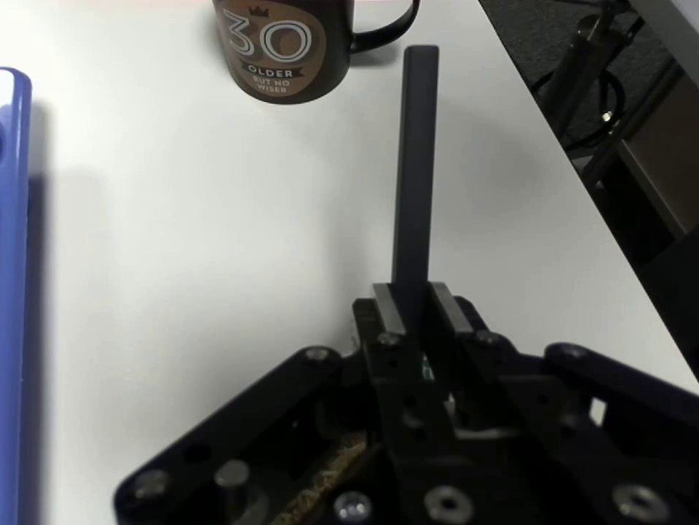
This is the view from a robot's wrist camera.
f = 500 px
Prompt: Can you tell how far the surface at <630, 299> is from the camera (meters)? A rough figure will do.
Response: 0.28

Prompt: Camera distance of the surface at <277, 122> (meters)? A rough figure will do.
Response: 0.33

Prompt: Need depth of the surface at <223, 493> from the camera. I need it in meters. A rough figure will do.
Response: 0.08

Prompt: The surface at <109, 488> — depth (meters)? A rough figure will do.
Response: 0.23

